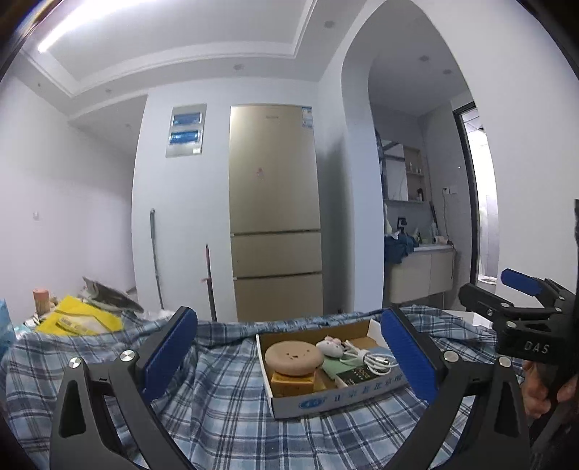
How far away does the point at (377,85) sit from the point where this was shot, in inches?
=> 62.0 in
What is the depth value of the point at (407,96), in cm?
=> 165.3 cm
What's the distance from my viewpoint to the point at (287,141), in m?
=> 1.250 m
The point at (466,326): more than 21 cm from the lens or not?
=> yes
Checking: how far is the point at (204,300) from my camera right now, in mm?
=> 1675 mm
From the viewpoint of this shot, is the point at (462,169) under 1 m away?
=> no
